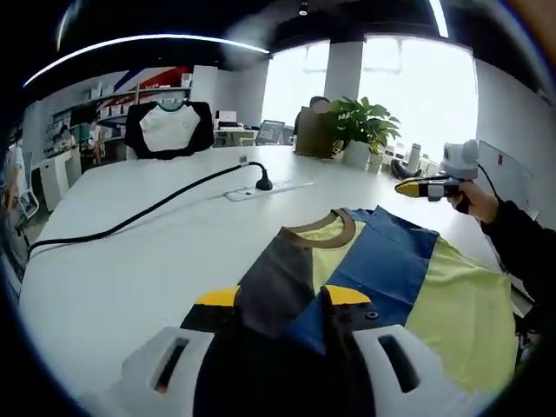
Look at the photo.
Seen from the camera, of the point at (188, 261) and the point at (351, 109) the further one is the point at (351, 109).
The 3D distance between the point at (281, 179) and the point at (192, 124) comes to 65 cm.
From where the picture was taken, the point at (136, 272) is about 14 cm away.
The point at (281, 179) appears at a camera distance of 47 cm.
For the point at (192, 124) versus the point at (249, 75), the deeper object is the point at (249, 75).
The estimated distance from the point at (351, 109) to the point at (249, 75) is 451 cm.
